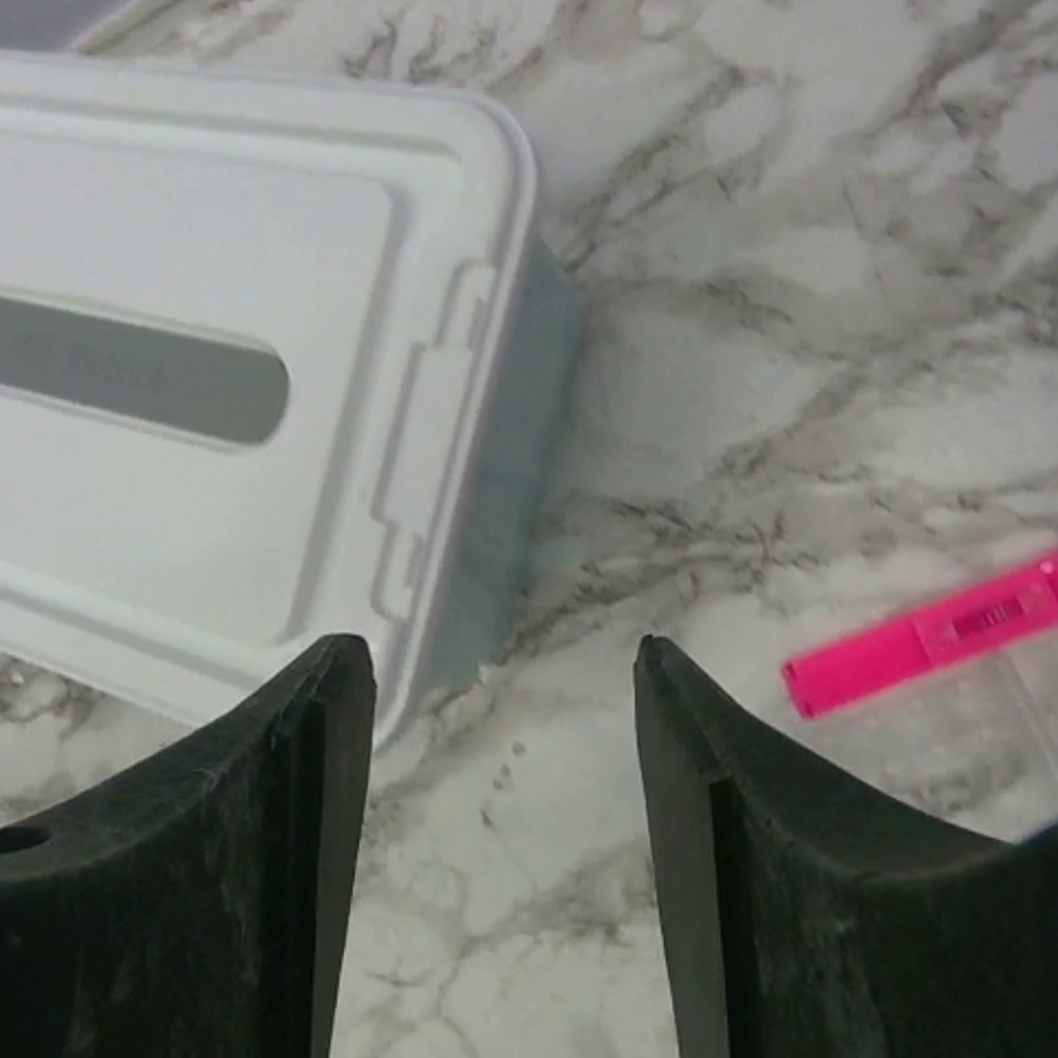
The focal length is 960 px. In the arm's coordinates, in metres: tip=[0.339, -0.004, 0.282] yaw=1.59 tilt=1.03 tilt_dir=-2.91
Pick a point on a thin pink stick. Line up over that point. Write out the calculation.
Thin pink stick: at (1006, 607)
Spot straight below the gripper: (739, 650)
Error right in the picture ~ 0.101 m
Error up in the picture ~ 0.015 m
Picture right, in the arm's axes = (cos(yaw), sin(yaw)) = (cos(1.59), sin(1.59)) = (-0.019, 1.000)
Picture up, in the arm's axes = (-sin(yaw), cos(yaw)) = (-1.000, -0.019)
Move = error right * picture right + error up * picture up = 0.101 * (-0.019, 1.000) + 0.015 * (-1.000, -0.019) = (-0.017, 0.101) m
Goal = tip + move = (0.339, -0.004) + (-0.017, 0.101) = (0.322, 0.097) m
Distance to move = sqrt((-0.017)**2 + 0.101**2) = 0.102 m
Lined up before the move (within 0.02 m)? 0.102 >= 0.02, so no
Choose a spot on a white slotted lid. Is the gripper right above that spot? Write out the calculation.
White slotted lid: at (159, 366)
Spot straight below the gripper: (739, 650)
Error right in the picture ~ -0.166 m
Error up in the picture ~ 0.096 m
Picture right, in the arm's axes = (cos(yaw), sin(yaw)) = (cos(1.59), sin(1.59)) = (-0.019, 1.000)
Picture up, in the arm's axes = (-sin(yaw), cos(yaw)) = (-1.000, -0.019)
Move = error right * picture right + error up * picture up = -0.166 * (-0.019, 1.000) + 0.096 * (-1.000, -0.019) = (-0.093, -0.168) m
Goal = tip + move = (0.339, -0.004) + (-0.093, -0.168) = (0.246, -0.172) m
Distance to move = sqrt((-0.093)**2 + (-0.168)**2) = 0.192 m
Lined up (within 0.02 m)? 0.192 >= 0.02, so no
